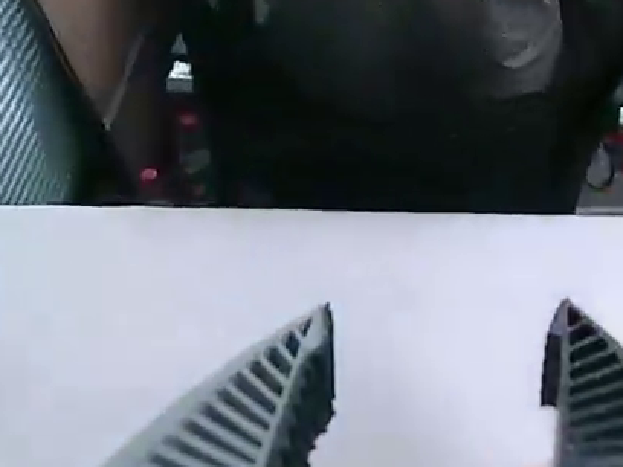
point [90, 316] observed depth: 43.0 cm
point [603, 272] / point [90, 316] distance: 32.4 cm
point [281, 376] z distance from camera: 11.1 cm
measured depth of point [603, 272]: 44.3 cm
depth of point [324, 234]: 46.6 cm
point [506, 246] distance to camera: 45.8 cm
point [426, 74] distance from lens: 67.0 cm
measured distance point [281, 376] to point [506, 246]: 37.3 cm
